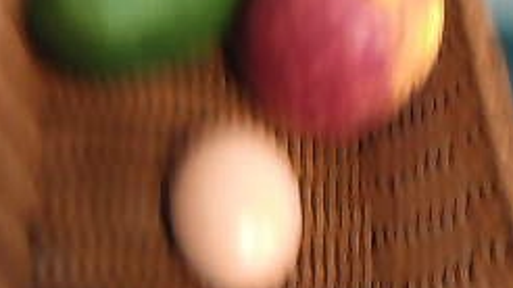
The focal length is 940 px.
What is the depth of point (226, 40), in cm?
37.1
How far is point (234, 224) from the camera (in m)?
0.300
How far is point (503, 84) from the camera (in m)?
0.347
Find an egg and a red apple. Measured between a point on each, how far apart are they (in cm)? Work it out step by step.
Egg: pixel (234, 184), depth ≈ 30.4 cm
Red apple: pixel (345, 11), depth ≈ 31.5 cm
Gap in the image plane ≈ 6.8 cm
Depth gap = 31.5 − 30.4 = 1.1 cm
Straight-line distance = √(gap in the image plane² + depth gap²) = √(6.8² + 1.1²) = 6.9 cm
